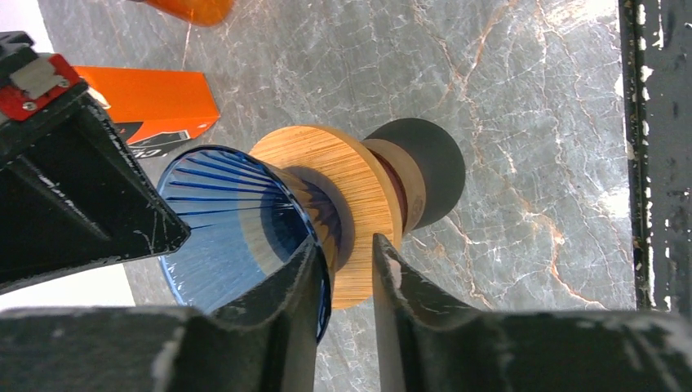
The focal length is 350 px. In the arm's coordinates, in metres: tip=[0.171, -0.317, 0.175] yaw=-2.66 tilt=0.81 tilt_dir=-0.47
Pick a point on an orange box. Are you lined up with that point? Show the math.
Orange box: pixel (157, 102)
Going straight down, the gripper lands at: (368, 228)
Offset right in the picture: about -0.266 m
Offset up in the picture: about 0.060 m
Picture right, in the arm's axes = (cos(yaw), sin(yaw)) = (cos(-2.66), sin(-2.66)) = (-0.886, -0.463)
Picture up, in the arm's axes = (-sin(yaw), cos(yaw)) = (0.463, -0.886)
Move = offset right * picture right + offset up * picture up = -0.266 * (-0.886, -0.463) + 0.060 * (0.463, -0.886) = (0.263, 0.070) m
New position = tip + move = (0.171, -0.317) + (0.263, 0.070) = (0.434, -0.247) m
Distance to move = sqrt(0.263^2 + 0.070^2) = 0.272 m
Lined up (within 0.02 m)? 0.272 >= 0.02, so no
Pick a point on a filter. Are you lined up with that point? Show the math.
Filter: pixel (250, 208)
Going straight down, the gripper lands at: (368, 228)
Offset right in the picture: about -0.062 m
Offset up in the picture: about 0.004 m
Picture right, in the arm's axes = (cos(yaw), sin(yaw)) = (cos(-2.66), sin(-2.66)) = (-0.886, -0.463)
Picture up, in the arm's axes = (-sin(yaw), cos(yaw)) = (0.463, -0.886)
Move = offset right * picture right + offset up * picture up = -0.062 * (-0.886, -0.463) + 0.004 * (0.463, -0.886) = (0.057, 0.025) m
New position = tip + move = (0.171, -0.317) + (0.057, 0.025) = (0.228, -0.292) m
Distance to move = sqrt(0.057^2 + 0.025^2) = 0.062 m
Lined up (within 0.02 m)? 0.062 >= 0.02, so no
